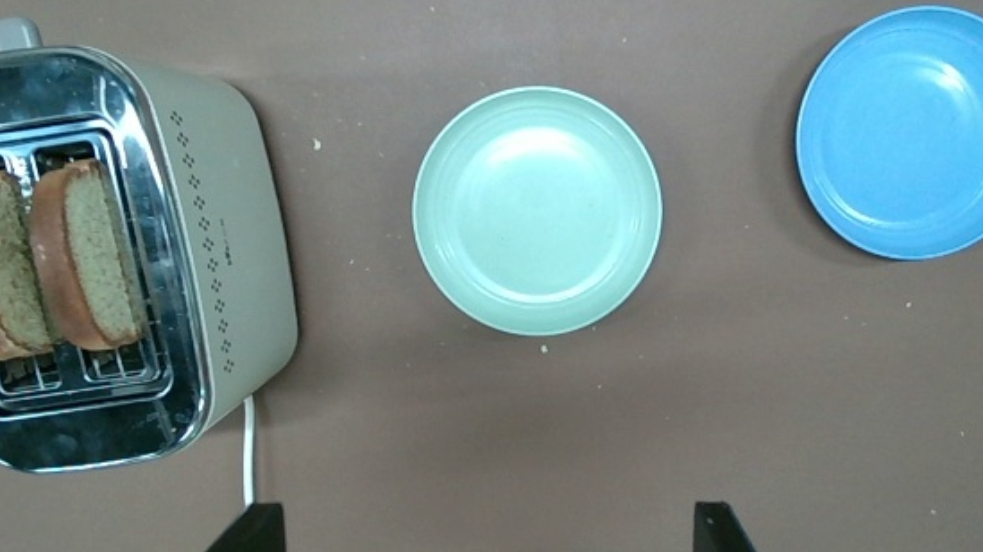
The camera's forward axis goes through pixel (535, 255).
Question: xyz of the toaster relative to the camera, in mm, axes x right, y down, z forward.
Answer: (-217, -69, 418)

